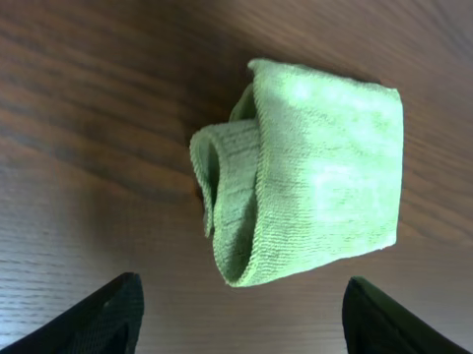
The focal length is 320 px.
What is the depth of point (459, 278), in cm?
33.1
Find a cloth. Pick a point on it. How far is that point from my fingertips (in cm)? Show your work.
Where the fingertips would meet: at (237, 290), depth ≈ 9.5 cm
Cloth: at (299, 165), depth ≈ 17.0 cm
Ahead = object depth - fingertip depth = 17.0 - 9.5 = 7.5 cm
Right of the fingertips ≈ 3.2 cm
Down from the fingertips ≈ -4.0 cm
Distance = √(ahead² + right² + down²) = √(7.5² + 3.2² + (-4.0)²) = 9.1 cm
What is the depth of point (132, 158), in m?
0.175
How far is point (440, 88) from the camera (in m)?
0.311
